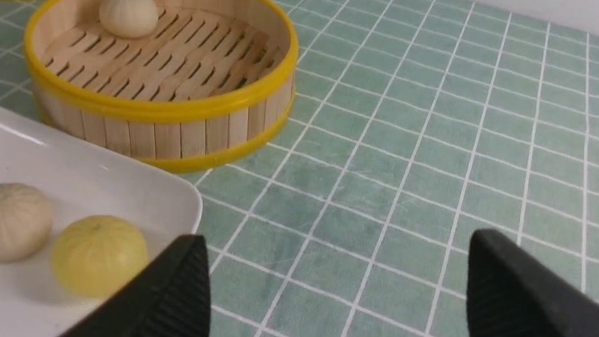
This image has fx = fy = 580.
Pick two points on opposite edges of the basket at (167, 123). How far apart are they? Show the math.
Real size ≈ 22.8 cm
Opposite edges: (30, 19), (290, 106)
Apparent size = sqrt((290 - 30)^2 + (106 - 19)^2) = 274 px
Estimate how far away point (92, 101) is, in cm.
41.3
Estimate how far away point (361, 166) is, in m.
0.48
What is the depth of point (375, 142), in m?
0.51
